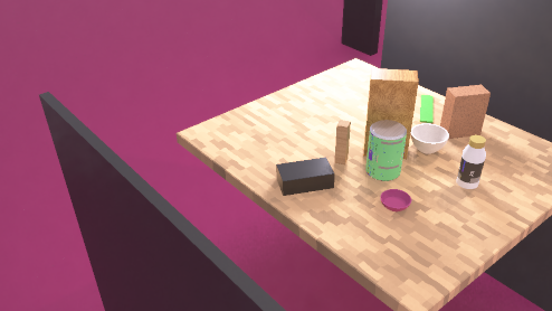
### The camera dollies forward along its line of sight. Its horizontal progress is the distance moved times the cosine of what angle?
35°

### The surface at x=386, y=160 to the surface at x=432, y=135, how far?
202 mm

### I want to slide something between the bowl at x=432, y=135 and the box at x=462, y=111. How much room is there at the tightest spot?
27 mm

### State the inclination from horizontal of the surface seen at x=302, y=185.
89°

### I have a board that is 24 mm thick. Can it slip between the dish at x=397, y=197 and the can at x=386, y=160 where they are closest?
Yep

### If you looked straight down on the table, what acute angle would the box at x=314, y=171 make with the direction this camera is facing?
78°

